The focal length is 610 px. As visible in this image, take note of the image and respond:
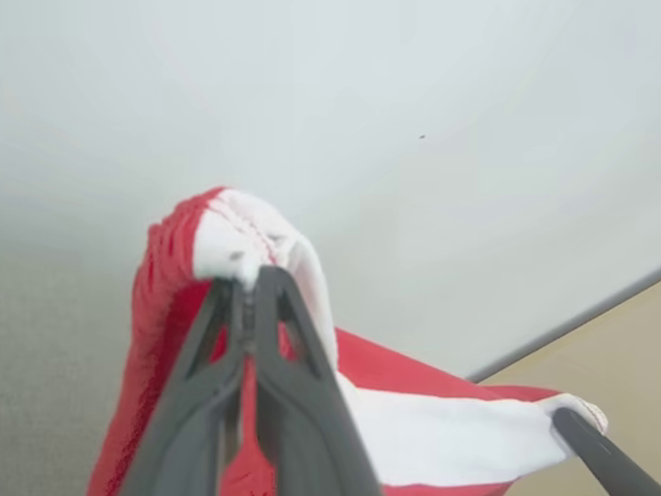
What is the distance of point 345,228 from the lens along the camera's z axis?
2.294 ft

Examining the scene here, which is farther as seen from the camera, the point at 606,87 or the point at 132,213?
the point at 606,87

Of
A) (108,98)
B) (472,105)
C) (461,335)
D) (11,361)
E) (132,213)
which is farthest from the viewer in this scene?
(461,335)

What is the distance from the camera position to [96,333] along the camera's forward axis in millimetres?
407

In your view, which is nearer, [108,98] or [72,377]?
[72,377]

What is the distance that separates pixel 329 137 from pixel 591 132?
1.150 ft

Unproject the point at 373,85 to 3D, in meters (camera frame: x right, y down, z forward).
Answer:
(0.038, -0.148, 0.566)

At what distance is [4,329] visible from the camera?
0.331 metres

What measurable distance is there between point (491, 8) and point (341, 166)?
19.4 centimetres

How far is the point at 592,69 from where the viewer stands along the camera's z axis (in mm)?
687

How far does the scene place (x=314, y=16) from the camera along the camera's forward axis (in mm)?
483

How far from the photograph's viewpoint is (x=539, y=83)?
66.8cm

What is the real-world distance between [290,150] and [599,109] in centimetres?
38.2

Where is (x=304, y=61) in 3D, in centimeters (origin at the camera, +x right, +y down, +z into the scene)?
(-2.2, -15.6, 50.8)

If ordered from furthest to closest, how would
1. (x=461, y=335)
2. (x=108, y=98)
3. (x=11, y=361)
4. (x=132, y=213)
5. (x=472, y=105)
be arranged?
(x=461, y=335)
(x=472, y=105)
(x=132, y=213)
(x=108, y=98)
(x=11, y=361)

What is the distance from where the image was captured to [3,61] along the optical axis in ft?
1.248

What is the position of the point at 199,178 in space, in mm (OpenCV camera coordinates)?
(-120, -64, 544)

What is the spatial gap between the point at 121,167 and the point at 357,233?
0.308 metres

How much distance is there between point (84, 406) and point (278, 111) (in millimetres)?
307

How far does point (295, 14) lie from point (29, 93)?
8.29 inches

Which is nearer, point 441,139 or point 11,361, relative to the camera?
point 11,361

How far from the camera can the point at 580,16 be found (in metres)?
0.622

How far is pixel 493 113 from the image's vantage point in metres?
0.669
